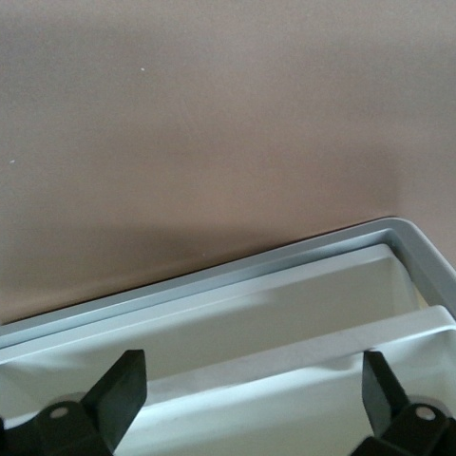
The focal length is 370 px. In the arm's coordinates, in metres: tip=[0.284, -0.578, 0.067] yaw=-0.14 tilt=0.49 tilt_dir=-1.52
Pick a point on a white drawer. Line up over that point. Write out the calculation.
White drawer: at (284, 314)
Spot straight below the gripper: (254, 371)
Error right in the picture ≈ 0.019 m
Error up in the picture ≈ -0.014 m, ignoring height (the point only appears above the landing spot because of the viewpoint)
Picture right, in the arm's axes = (cos(yaw), sin(yaw)) = (cos(-0.14), sin(-0.14)) = (0.990, -0.140)
Picture up, in the arm's axes = (-sin(yaw), cos(yaw)) = (0.140, 0.990)
Move = error right × picture right + error up × picture up = 0.019 × (0.990, -0.140) + (-0.014) × (0.140, 0.990) = (0.017, -0.017) m
New position = tip + move = (0.284, -0.578) + (0.017, -0.017) = (0.301, -0.595) m
Length of the move = √(0.017² + (-0.017)²) = 0.024 m
Lined up before moving (within 0.02 m)? 0.024 ≥ 0.02, so no
